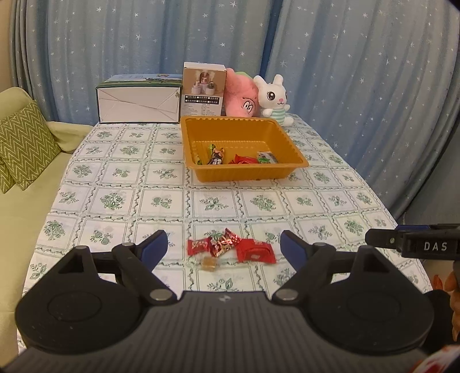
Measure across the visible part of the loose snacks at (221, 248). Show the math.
Physical span ≈ 13.0 cm
Edges: (187, 253), (269, 243)
Span in the image = √((269 - 187)² + (253 - 243)²) = 83 px
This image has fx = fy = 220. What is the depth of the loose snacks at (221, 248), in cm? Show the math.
Distance from the camera = focal length × physical span / span in the image = 220 × 13.0 / 83 = 34.5 cm
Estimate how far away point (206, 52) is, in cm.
81.2
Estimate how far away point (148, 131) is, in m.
0.59
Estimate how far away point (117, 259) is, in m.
0.08
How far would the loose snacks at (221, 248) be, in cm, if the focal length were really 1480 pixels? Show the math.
Distance from the camera = focal length × physical span / span in the image = 1480 × 13.0 / 83 = 231.8 cm
